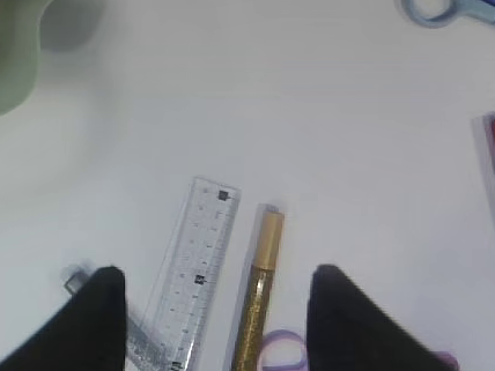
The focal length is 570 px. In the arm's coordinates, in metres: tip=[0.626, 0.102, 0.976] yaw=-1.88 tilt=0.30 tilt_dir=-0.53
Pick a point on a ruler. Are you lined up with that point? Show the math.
Ruler: pixel (191, 302)
Where the gripper would land: (189, 182)
Error right in the picture ~ 0.001 m
Error up in the picture ~ -0.070 m
Picture right, in the arm's axes = (cos(yaw), sin(yaw)) = (cos(-1.88), sin(-1.88)) = (-0.304, -0.953)
Picture up, in the arm's axes = (-sin(yaw), cos(yaw)) = (0.953, -0.304)
Move = error right * picture right + error up * picture up = 0.001 * (-0.304, -0.953) + (-0.070) * (0.953, -0.304) = (-0.067, 0.020) m
Goal = tip + move = (0.626, 0.102) + (-0.067, 0.020) = (0.559, 0.122) m
Distance to move = sqrt((-0.067)**2 + 0.020**2) = 0.070 m
Lined up (within 0.02 m)? 0.070 >= 0.02, so no
